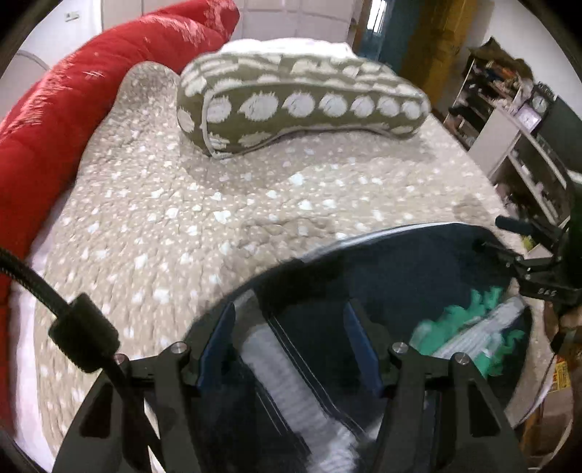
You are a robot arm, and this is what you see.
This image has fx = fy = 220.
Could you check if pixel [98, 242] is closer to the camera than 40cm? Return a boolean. true
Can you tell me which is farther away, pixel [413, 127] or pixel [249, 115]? pixel [413, 127]
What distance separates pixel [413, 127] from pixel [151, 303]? about 44.7cm
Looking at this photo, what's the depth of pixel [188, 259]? about 18.8cm
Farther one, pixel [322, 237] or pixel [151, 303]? pixel [322, 237]
